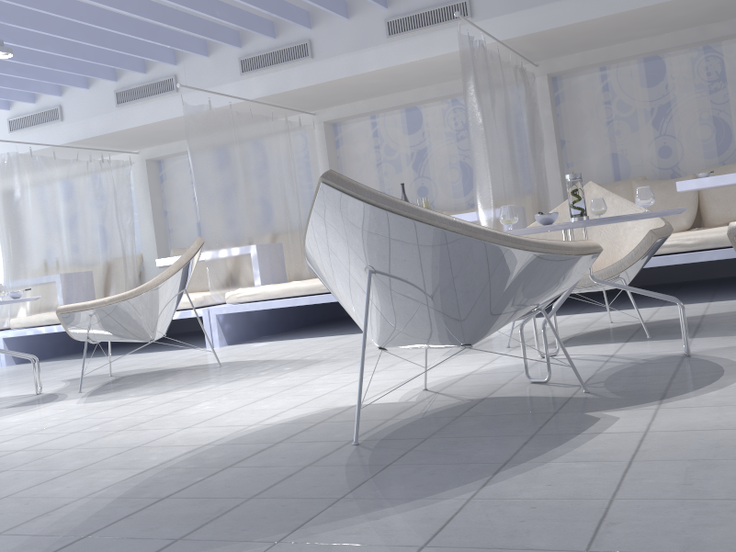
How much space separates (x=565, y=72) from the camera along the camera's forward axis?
689cm

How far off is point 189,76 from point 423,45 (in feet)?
7.36

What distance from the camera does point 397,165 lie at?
775 centimetres

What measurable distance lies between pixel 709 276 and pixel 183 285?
417cm

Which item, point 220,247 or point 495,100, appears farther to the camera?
point 220,247

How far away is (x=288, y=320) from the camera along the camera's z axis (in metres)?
6.96

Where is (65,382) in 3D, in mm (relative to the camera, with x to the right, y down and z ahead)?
(-1825, 642, 5019)

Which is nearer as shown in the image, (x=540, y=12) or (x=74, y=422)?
(x=74, y=422)

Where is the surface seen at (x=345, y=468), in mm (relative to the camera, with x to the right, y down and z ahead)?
(-53, 467, 1996)

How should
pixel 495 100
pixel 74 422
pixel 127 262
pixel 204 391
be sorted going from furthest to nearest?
pixel 127 262 → pixel 495 100 → pixel 204 391 → pixel 74 422

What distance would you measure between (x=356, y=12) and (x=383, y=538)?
223 inches

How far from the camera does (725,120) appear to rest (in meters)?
6.46

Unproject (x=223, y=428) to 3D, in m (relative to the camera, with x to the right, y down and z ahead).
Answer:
(-0.48, 0.51, 2.76)

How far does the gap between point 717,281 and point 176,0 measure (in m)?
4.45

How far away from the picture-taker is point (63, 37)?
614cm

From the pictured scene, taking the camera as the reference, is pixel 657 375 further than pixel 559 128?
No

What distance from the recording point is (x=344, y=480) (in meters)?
1.89

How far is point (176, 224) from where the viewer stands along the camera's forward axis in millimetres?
8932

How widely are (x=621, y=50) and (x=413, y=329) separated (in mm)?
5025

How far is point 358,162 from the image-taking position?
7922 millimetres

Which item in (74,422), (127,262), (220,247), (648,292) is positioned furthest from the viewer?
(127,262)

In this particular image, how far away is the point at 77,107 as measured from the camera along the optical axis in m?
7.85

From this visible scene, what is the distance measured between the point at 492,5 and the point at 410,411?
428 cm
